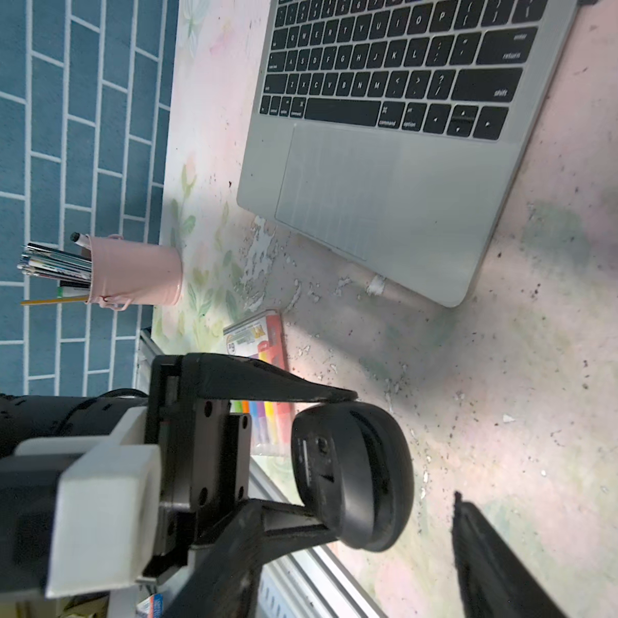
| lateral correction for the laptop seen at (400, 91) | right |
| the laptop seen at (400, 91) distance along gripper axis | 23 cm |
